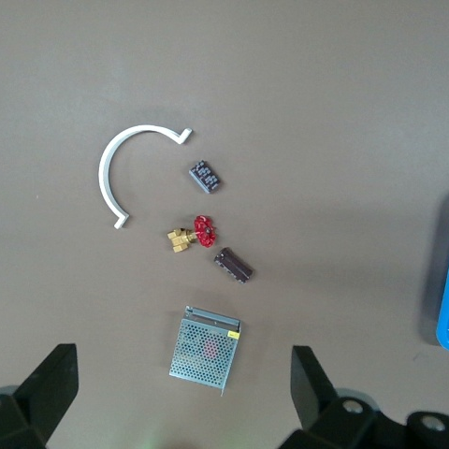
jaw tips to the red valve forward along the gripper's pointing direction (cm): 40.6
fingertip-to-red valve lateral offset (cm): 0.3 to the right
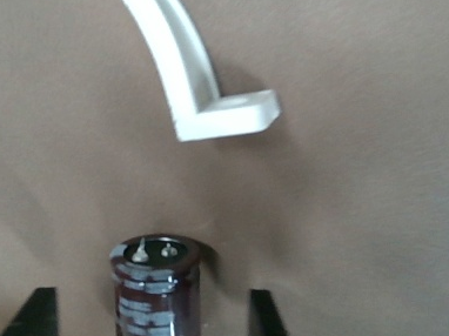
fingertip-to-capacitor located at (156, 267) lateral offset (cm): 0.3 to the right
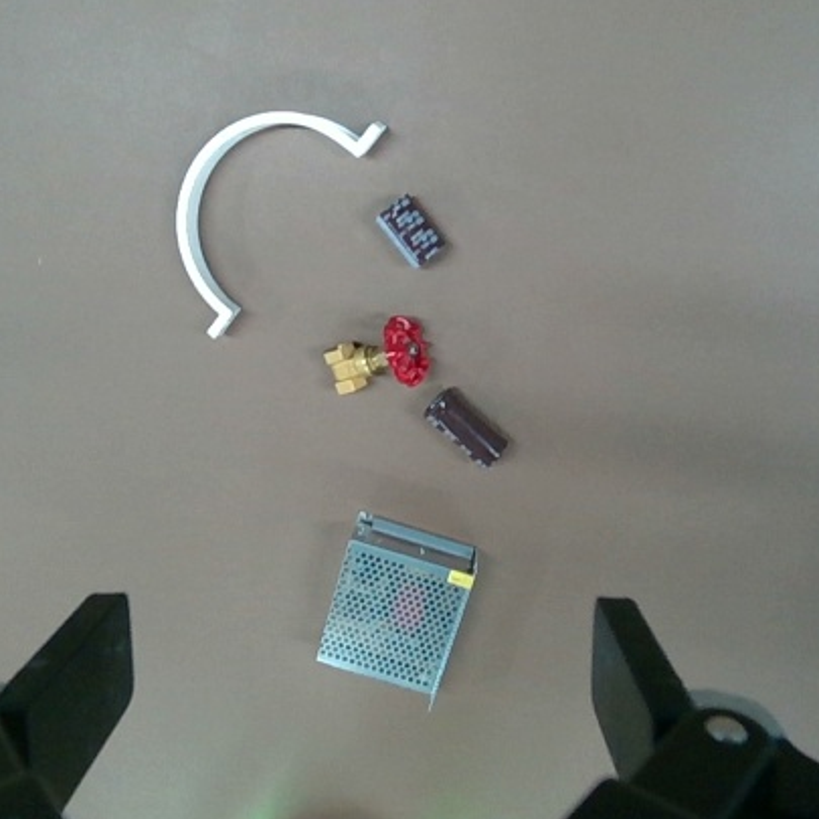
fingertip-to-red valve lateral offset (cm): 0.3 to the right
